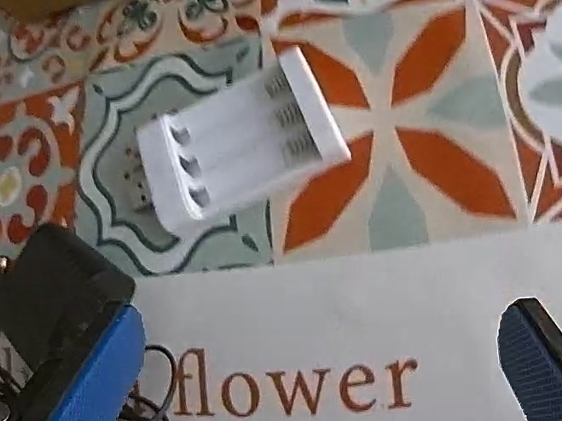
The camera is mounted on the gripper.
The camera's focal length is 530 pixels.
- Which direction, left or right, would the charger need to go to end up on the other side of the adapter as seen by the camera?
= left
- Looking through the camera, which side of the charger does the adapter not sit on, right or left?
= right
